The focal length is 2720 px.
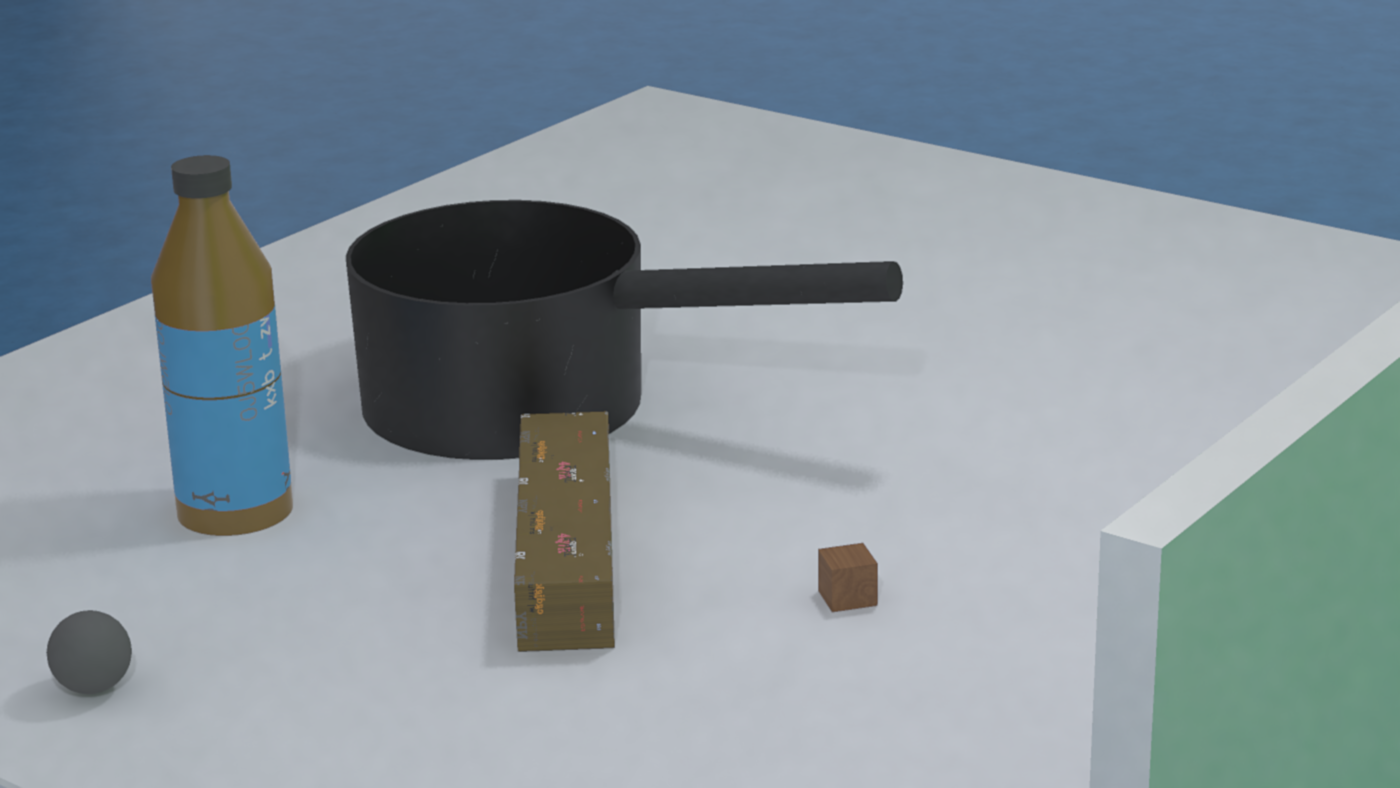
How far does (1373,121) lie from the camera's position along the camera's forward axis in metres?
4.69

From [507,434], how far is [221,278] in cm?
20.5

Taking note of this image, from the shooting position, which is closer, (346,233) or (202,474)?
(202,474)

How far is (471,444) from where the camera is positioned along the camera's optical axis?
5.010 ft

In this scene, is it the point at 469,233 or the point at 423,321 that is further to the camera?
the point at 469,233

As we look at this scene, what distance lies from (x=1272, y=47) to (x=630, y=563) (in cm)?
391.8

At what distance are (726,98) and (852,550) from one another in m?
3.57

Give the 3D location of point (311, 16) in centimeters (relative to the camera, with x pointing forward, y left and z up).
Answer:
(542.7, 77.5, 75.3)

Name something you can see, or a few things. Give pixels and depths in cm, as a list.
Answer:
- box [564, 534]: 135.9 cm
- ball [89, 652]: 127.8 cm

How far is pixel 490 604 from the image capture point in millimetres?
1374

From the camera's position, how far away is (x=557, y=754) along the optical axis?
1241 mm

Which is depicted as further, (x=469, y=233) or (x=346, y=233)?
(x=346, y=233)

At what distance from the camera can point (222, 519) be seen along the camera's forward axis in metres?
1.45

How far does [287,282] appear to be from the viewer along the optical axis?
70.37 inches

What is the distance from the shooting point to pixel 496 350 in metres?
1.50

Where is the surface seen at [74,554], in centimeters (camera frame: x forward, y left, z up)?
(143.5, 33.0, -8.5)

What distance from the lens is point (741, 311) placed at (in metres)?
1.73

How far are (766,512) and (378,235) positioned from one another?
1.018 ft
